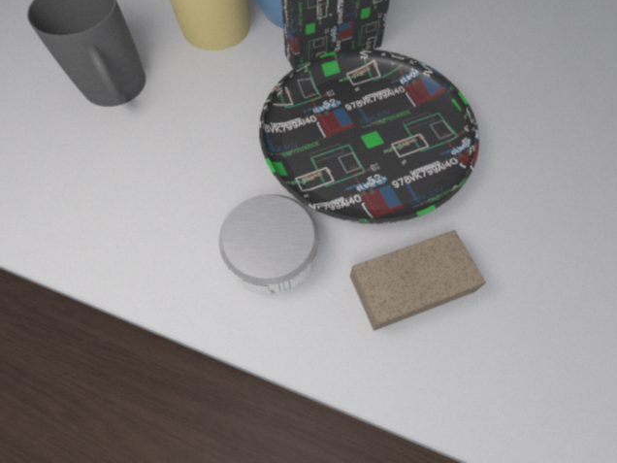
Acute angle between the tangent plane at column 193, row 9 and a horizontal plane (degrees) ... 88 degrees
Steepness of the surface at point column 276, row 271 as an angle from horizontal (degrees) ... 1 degree
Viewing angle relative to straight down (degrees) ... 26 degrees
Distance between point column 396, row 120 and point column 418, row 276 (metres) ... 0.184 m
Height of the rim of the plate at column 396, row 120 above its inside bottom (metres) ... 0.017 m
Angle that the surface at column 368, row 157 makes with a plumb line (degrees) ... 90 degrees
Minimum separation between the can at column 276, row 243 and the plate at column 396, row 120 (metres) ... 0.006 m
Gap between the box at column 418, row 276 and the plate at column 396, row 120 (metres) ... 0.025 m
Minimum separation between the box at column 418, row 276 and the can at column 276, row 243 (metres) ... 0.032 m
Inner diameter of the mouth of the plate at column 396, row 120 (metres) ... 0.213 m
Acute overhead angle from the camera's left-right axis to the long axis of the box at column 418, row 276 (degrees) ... 20 degrees
